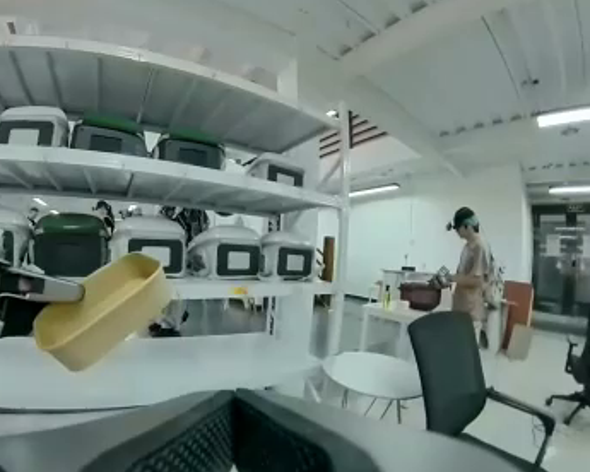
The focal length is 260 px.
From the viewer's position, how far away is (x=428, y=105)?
105.83 inches

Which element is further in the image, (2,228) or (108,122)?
(108,122)

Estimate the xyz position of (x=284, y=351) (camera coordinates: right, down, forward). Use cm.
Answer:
(-4.0, 63.9, 135.5)

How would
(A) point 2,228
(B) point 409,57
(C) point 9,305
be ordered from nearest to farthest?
(C) point 9,305
(A) point 2,228
(B) point 409,57

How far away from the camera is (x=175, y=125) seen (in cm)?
127.2

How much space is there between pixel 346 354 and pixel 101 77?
170.4 cm

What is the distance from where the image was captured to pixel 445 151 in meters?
3.372

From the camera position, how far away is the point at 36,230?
63.0cm

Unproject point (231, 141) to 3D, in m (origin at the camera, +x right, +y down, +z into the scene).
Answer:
(-0.375, -0.598, 1.539)

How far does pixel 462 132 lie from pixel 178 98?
11.502ft

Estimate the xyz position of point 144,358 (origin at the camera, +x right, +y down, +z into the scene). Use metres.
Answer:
(-0.664, 0.554, 0.949)

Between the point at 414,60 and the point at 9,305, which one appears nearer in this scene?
the point at 9,305

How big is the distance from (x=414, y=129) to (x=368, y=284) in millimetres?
3014

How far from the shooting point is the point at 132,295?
0.218 m

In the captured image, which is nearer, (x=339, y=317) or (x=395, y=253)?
(x=339, y=317)

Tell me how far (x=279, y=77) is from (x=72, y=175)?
1695mm

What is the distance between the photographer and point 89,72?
0.726m

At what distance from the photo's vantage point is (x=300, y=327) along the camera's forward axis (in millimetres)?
1687

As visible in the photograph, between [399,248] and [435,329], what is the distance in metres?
4.150

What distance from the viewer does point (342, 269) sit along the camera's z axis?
129.4 cm

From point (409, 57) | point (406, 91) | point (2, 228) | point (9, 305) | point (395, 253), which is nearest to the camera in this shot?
point (9, 305)

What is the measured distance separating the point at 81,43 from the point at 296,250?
1248 millimetres

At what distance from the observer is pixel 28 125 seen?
58.7cm
